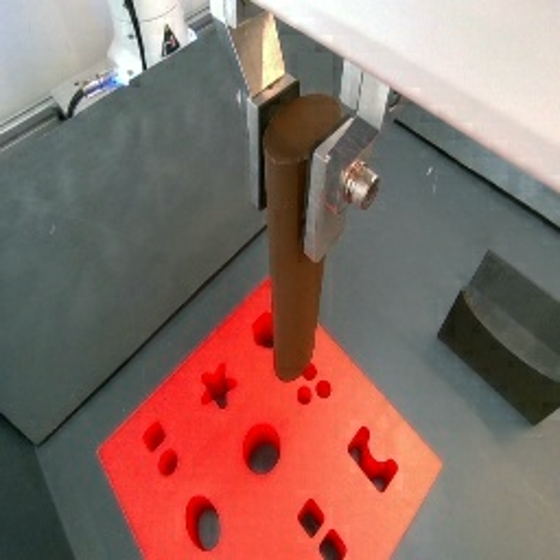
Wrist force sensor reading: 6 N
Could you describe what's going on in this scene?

A gripper is holding a brown cylindrical rod upright above a red board with variously shaped holes. The board lies on a dark grey surface, with a dark block that has a curved face off to the right. Part of a white machine is visible in the background at the upper left.

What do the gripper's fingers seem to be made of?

Silvery metal

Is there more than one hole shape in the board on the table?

Yes, the holes come in several different shapes.

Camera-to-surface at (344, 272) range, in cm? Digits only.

46.7

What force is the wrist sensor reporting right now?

6 N

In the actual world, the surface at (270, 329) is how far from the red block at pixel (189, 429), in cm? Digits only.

12.3

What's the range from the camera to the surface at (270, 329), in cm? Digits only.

39.9

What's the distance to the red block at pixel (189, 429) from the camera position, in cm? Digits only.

33.1

